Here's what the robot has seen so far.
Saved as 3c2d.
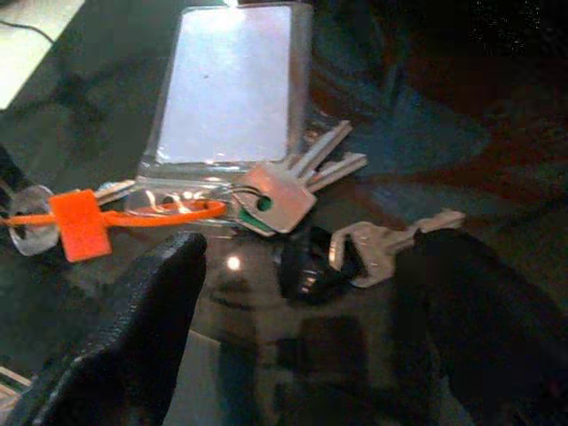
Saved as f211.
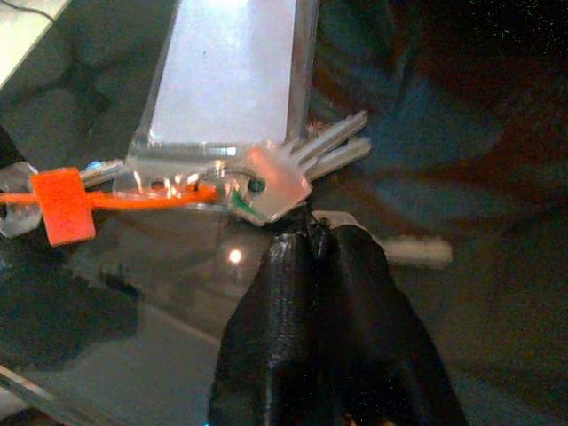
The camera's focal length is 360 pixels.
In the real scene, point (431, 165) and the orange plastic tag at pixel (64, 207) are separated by 4.7 inches, point to point.
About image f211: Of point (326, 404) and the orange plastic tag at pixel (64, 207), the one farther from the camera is the orange plastic tag at pixel (64, 207).
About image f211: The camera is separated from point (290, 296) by 2.6 inches.
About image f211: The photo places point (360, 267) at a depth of 3.0 inches.
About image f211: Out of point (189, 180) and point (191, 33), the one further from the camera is point (191, 33).
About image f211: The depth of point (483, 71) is 4.9 inches.
